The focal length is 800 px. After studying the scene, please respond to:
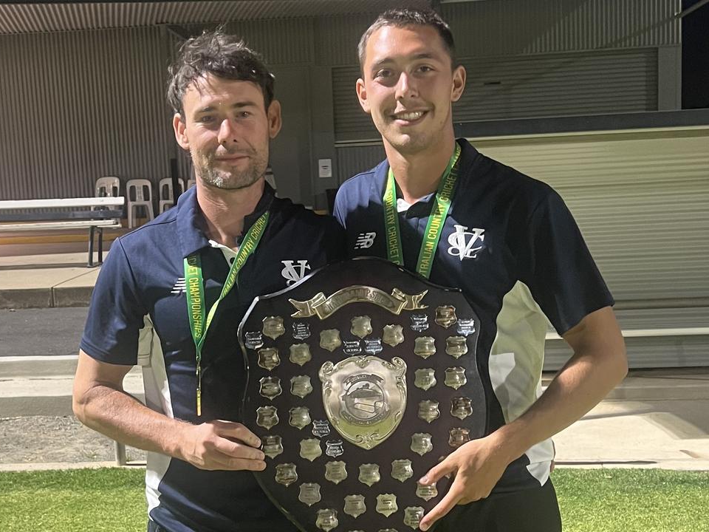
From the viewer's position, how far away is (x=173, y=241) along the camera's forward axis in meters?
1.70

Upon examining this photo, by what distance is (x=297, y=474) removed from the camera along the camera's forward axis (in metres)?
1.50

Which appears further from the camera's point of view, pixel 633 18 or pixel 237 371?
pixel 633 18

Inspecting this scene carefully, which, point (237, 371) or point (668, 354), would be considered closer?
point (237, 371)

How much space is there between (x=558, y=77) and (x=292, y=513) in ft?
52.4

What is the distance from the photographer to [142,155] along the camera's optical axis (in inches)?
657

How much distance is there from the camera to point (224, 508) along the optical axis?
164cm

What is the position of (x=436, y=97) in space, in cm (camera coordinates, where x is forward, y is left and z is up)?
(165, -17, 35)

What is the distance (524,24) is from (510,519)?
15.4 meters

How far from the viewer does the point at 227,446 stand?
1.45 m

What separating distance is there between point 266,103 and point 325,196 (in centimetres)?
1485

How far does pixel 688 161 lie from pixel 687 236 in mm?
662

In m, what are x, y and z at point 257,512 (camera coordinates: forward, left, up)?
(1.62, 0.20, -0.50)

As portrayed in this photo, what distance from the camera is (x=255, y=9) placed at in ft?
47.7

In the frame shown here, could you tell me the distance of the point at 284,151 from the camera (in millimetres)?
16595

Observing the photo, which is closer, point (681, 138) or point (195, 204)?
point (195, 204)

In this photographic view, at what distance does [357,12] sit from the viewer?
15156mm

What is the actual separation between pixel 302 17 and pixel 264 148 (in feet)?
49.4

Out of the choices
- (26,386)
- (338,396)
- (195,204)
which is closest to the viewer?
(338,396)

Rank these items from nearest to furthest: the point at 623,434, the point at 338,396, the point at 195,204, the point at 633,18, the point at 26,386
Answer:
the point at 338,396 < the point at 195,204 < the point at 623,434 < the point at 26,386 < the point at 633,18

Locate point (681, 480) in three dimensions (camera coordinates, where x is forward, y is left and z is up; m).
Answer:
(4.08, -1.66, -1.09)

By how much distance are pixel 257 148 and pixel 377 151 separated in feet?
49.1

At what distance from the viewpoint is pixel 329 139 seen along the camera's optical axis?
16.7m
